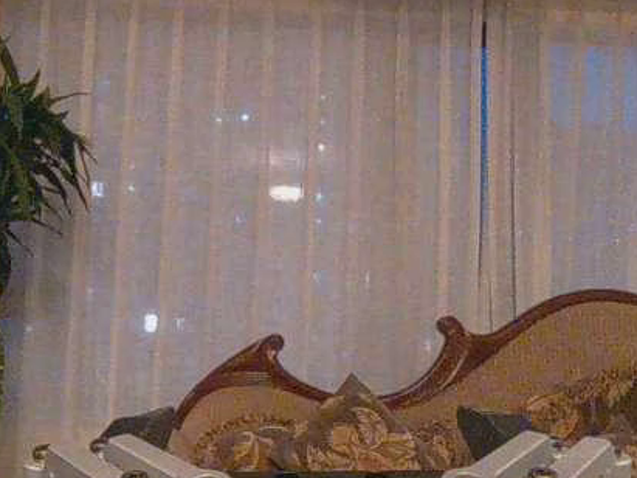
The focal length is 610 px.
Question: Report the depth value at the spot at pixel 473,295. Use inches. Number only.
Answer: 102.8

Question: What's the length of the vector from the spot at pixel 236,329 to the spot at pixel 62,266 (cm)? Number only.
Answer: 76.4

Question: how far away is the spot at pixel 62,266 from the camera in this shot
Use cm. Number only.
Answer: 246.9

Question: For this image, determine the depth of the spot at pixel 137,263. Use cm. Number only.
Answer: 250.5

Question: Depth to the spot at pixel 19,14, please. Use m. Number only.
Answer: 2.554

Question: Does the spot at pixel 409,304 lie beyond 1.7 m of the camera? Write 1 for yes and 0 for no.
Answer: 1

